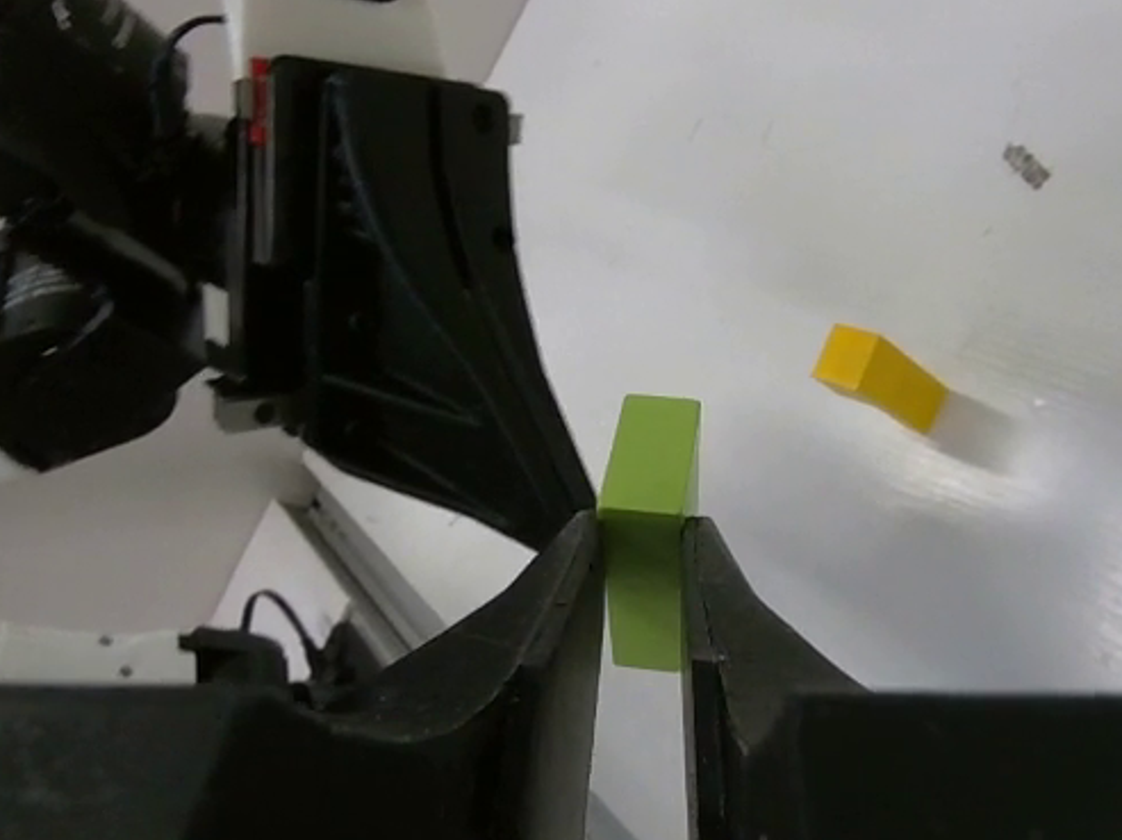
the narrow yellow block located at (863, 365) z distance from camera - 36 cm
Distance (the narrow yellow block located at (863, 365), the lime-green block located at (649, 486)) - 24 cm
